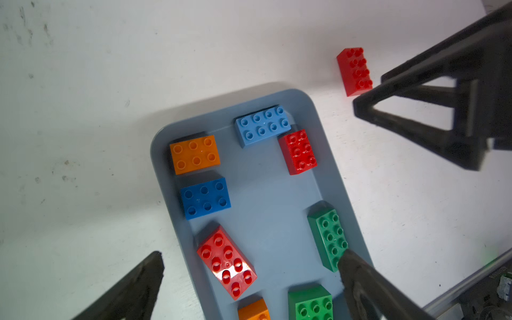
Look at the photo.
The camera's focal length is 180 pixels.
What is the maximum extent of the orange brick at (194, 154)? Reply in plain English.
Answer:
The object referred to as the orange brick at (194, 154) is roughly 48 millimeters long.
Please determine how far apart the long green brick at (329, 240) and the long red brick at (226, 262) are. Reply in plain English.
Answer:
distance from the long green brick at (329, 240) to the long red brick at (226, 262) is roughly 125 millimeters
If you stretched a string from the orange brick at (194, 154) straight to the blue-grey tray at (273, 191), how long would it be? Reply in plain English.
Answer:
The Euclidean distance from the orange brick at (194, 154) to the blue-grey tray at (273, 191) measures 108 millimeters.
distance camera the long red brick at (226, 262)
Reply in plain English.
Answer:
The depth at the long red brick at (226, 262) is 190 millimeters.
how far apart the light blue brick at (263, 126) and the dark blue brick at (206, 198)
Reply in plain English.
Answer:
The Euclidean distance from the light blue brick at (263, 126) to the dark blue brick at (206, 198) measures 102 millimeters.
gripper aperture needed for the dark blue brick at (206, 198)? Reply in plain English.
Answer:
A grasp on the dark blue brick at (206, 198) requires a jaw opening of about 31 millimeters.
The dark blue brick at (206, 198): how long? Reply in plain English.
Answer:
A ruler laid along the dark blue brick at (206, 198) would read about 47 millimeters.
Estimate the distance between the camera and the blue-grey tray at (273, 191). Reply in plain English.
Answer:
The range from the camera to the blue-grey tray at (273, 191) is 234 millimeters.
